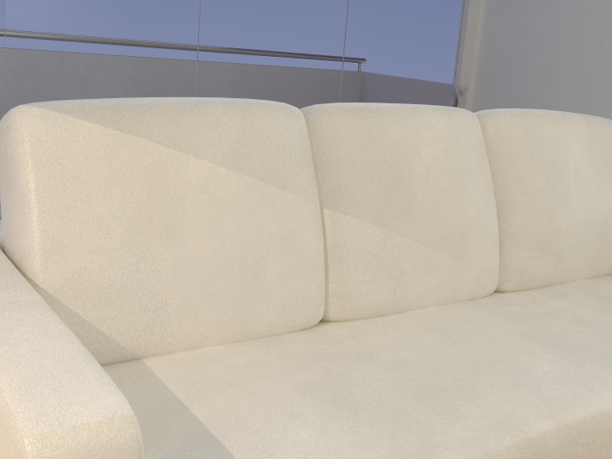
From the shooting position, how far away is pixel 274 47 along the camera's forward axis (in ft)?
14.6

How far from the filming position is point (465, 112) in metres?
2.02

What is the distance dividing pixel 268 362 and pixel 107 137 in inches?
20.7

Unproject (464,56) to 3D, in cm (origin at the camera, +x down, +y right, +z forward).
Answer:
(-121, 111, 526)

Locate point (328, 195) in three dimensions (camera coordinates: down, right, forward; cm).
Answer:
(-8, 5, 173)

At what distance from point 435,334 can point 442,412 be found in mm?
350

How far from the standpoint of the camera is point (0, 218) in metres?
3.82

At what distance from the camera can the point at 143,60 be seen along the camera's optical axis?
404 cm

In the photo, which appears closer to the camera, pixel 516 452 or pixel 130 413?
pixel 130 413

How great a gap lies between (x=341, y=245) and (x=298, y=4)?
10.0 feet

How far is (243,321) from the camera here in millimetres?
1574

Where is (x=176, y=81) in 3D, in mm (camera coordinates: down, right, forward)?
(-807, -707, 4169)

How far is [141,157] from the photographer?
4.84 feet

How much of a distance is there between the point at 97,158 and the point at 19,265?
0.78 ft

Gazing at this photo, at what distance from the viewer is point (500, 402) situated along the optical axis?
1.41 meters

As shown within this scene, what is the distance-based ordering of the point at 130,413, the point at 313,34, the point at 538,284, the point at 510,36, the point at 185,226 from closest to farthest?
the point at 130,413, the point at 185,226, the point at 538,284, the point at 313,34, the point at 510,36

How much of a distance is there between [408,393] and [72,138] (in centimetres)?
77

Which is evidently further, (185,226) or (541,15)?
(541,15)

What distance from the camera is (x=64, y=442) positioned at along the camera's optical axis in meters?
0.85

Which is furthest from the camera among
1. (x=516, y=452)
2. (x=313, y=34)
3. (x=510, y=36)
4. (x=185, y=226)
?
(x=510, y=36)

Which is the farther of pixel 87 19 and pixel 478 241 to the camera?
pixel 87 19

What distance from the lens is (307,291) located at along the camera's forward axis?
1.67 meters

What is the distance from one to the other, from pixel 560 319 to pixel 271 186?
80cm
